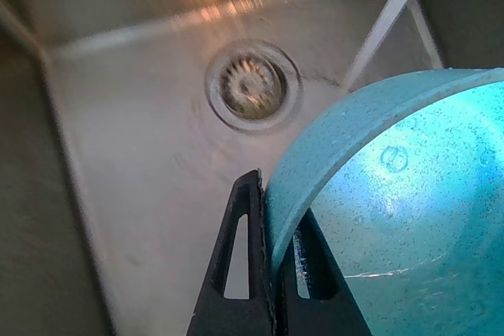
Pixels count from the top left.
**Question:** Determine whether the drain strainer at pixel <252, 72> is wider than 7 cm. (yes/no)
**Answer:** yes

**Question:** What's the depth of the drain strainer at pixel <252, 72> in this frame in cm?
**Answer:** 47.6 cm

